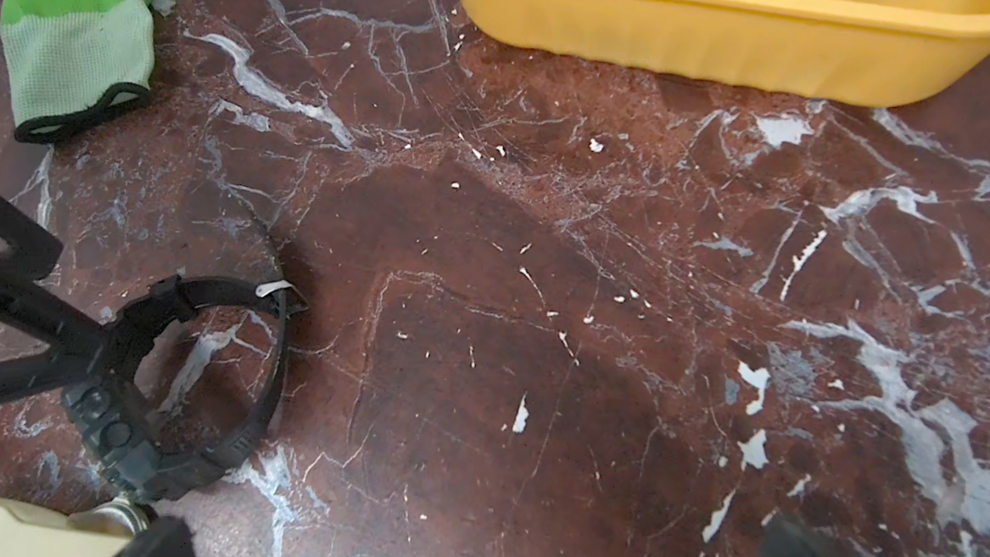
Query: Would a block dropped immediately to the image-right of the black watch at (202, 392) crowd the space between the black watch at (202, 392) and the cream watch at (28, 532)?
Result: no
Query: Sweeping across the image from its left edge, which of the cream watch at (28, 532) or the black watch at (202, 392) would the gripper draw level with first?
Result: the cream watch
